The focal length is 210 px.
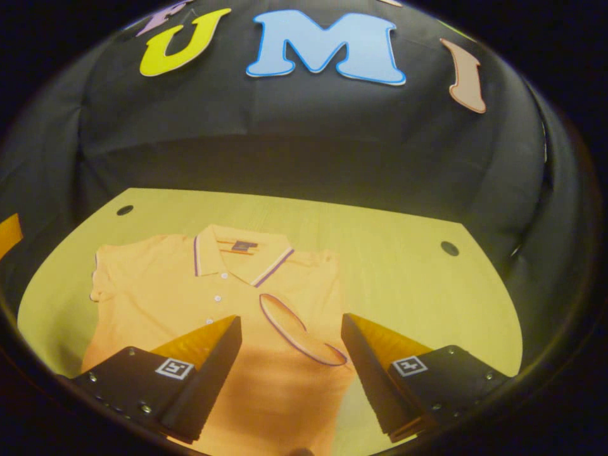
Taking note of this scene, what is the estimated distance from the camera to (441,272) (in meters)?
0.325

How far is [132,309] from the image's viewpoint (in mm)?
186

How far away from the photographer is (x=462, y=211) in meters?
0.475

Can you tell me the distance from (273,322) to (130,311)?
0.213 meters

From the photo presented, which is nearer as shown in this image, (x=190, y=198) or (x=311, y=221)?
(x=311, y=221)

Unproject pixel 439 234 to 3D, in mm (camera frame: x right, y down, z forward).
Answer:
(348, 16, 434)

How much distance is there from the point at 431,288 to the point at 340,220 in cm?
25.4

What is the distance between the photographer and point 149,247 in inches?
11.76

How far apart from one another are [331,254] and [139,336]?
12.91 inches

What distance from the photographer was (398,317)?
0.803 feet

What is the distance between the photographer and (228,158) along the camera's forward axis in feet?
1.479

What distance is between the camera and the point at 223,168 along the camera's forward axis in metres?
0.468

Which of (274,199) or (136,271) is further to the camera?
(274,199)

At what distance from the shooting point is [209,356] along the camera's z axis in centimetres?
7.7

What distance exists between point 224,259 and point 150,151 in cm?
47.4

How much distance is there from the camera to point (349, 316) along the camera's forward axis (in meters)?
0.137

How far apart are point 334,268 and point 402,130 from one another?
38.1cm

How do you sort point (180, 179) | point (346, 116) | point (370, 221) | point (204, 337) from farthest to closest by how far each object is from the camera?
point (180, 179)
point (370, 221)
point (346, 116)
point (204, 337)

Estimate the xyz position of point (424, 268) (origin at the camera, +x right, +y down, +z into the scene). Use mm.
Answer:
(233, 85, 334)

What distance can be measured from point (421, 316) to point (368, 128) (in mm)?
428

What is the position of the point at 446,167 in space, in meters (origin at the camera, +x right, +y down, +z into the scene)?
(0.375, -0.180, 0.409)

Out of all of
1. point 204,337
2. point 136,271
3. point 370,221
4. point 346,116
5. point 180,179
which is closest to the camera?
point 204,337

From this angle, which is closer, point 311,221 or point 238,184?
point 311,221
